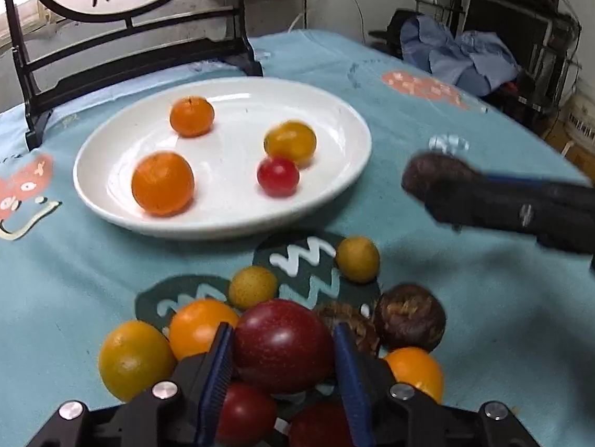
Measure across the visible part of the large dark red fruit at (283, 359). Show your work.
True span ~ 3.9 cm
Edges: (280, 298), (285, 394)
Apparent span = sqrt((285 - 280)**2 + (394 - 298)**2) = 96 px
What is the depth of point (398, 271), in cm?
19.8
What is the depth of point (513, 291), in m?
0.182
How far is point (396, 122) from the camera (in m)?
0.318
